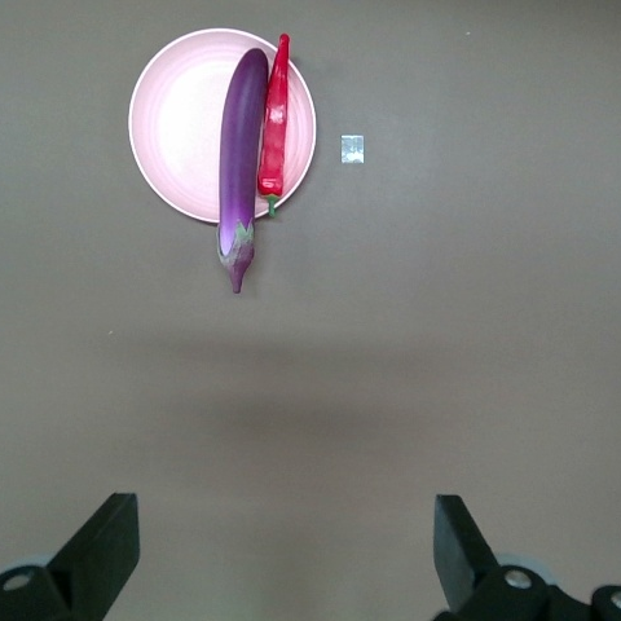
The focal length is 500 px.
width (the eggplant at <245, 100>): 36 millimetres
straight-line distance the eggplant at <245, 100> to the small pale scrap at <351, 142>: 125 millimetres
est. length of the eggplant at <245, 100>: 230 millimetres
